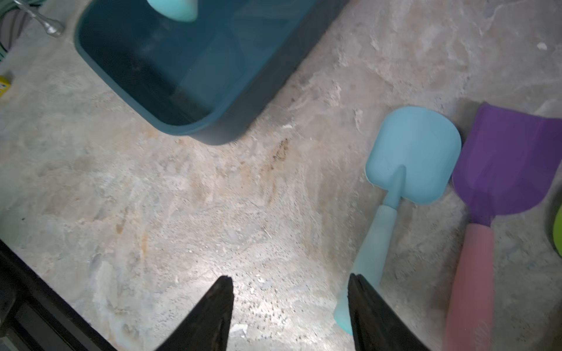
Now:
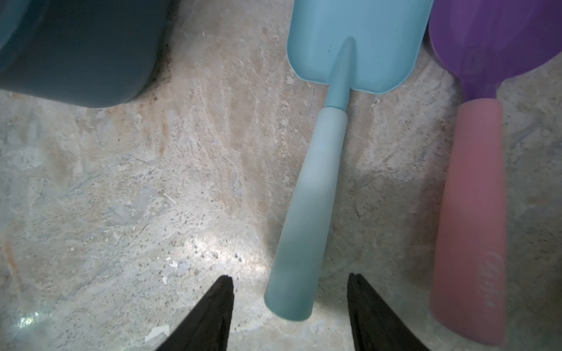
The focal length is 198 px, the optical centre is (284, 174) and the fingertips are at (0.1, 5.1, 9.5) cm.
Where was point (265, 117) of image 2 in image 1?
[341, 197]
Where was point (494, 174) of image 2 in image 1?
[486, 272]
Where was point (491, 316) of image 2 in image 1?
out of view
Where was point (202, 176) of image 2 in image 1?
[293, 225]
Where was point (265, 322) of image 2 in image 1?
[319, 340]
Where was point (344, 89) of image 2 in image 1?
[397, 196]
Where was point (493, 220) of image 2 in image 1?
[484, 301]
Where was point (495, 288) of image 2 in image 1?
[483, 344]
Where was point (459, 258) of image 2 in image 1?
[462, 320]
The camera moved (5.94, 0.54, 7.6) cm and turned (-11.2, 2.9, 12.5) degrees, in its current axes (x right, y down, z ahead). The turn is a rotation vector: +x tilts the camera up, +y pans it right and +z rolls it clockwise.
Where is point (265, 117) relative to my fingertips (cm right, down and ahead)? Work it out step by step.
Match in image 1: (341, 197)
Lens distortion: small
Corrected for the turn = (341, 197) rotated by (11.2, -2.9, -12.5) degrees = (330, 147)
Parallax in x = 330 − 265 = 65 px
Pixels from centre = 330 − 284 = 46 px
Depth = (focal length × move right − pixels from centre × move ahead) / parallax = (198 × 5.94 − 46 × 7.6) / 65 = (1176.12 − 349.6) / 65 = 826.52 / 65 = 12.7 cm
Right of the camera ≈ -1.3 cm
Down from the camera ≈ -3.4 cm
Offset = (right, down, depth) − fingertips = (-1.3, -3.4, 12.7) − (0.1, 5.1, 9.5) = (-1.4, -8.5, 3.2) cm
Is that point where the fingertips would close? no
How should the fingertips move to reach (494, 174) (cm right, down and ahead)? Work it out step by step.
Match in image 1: (486, 272)
Lens distortion: small
Corrected for the turn = (486, 272) rotated by (11.2, -2.9, -12.5) degrees = (468, 185)
Parallax in x = 468 − 494 = -26 px
Pixels from centre = 468 − 284 = 184 px
Depth = (focal length × move right − pixels from centre × move ahead) / parallax = (198 × 5.94 − 184 × 7.6) / (-26) = (1176.12 − 1398.4) / (-26) = -222.28 / (-26) = 8.5 cm
Right of the camera = (x − centre x) × depth / focal length = (494 − 284) × 8.5 / 198 = 9.0 cm
Down from the camera = (y − centre y) × depth / focal length = (174 − 174) × 8.5 / 198 = 0.0 cm
Offset = (right, down, depth) − fingertips = (9.0, 0.0, 8.5) − (0.1, 5.1, 9.5) = (8.9, -5.1, -1.0) cm
Is that point where the fingertips would close? no
